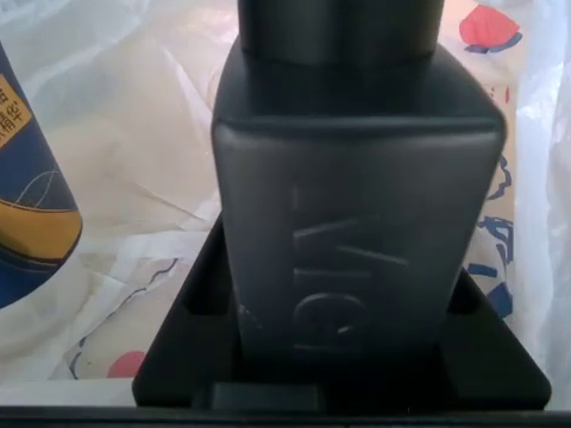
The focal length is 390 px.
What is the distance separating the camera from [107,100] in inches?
7.15

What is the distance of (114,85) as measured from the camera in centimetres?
18.5

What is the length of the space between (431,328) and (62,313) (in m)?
0.106

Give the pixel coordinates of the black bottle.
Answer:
(357, 226)

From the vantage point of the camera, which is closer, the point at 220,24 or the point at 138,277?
the point at 138,277

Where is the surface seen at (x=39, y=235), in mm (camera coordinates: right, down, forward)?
(-72, 7, 113)

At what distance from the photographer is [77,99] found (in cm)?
18.0

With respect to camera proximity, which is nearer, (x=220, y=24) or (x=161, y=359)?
(x=161, y=359)

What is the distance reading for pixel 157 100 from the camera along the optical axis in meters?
0.188

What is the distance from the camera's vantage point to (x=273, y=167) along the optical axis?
4.9 cm

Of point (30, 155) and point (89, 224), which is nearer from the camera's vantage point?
point (30, 155)

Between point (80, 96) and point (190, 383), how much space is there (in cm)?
16.3

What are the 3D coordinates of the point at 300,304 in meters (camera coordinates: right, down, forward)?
(0.002, 0.014, 0.061)

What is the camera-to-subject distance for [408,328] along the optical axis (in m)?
0.064

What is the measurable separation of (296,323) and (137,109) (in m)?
0.156

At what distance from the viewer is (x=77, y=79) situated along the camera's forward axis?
183 mm

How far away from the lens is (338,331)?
6.4 cm

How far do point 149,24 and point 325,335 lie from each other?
0.188 meters
